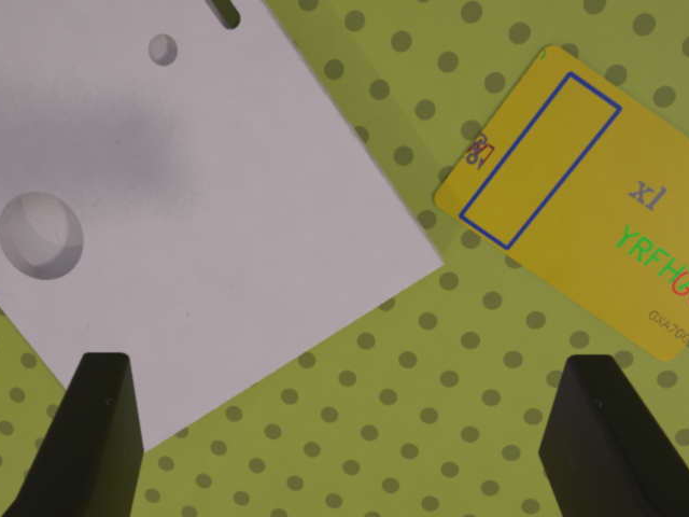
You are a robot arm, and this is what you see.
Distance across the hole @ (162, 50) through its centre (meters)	0.009
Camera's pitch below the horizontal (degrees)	75
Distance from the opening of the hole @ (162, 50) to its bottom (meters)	0.004
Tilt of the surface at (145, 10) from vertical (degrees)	90
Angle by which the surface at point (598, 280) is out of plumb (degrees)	90
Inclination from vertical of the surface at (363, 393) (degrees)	90
